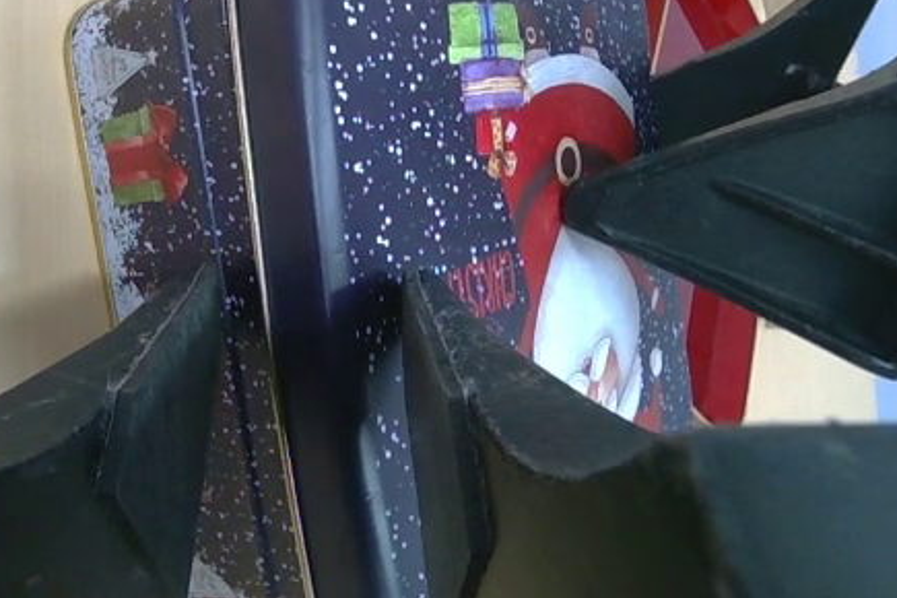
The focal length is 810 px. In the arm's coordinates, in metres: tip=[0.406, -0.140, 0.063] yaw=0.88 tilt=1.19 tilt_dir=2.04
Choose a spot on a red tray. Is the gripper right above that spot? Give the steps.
Red tray: at (700, 9)
Spot straight below the gripper: (310, 285)
Gap right in the picture ≈ 0.338 m
Gap up in the picture ≈ 0.156 m
Picture right, in the arm's axes = (cos(yaw), sin(yaw)) = (cos(0.88), sin(0.88)) = (0.637, 0.771)
Picture up, in the arm's axes = (-sin(yaw), cos(yaw)) = (-0.771, 0.637)
Move = gap right · picture right + gap up · picture up = 0.338 · (0.637, 0.771) + 0.156 · (-0.771, 0.637) = (0.095, 0.360) m
Target = tip + move = (0.406, -0.140) + (0.095, 0.360) = (0.501, 0.220) m
Distance to move = √(0.095² + 0.360²) = 0.372 m
Lined up (within 0.02 m)? 0.372 ≥ 0.02, so no
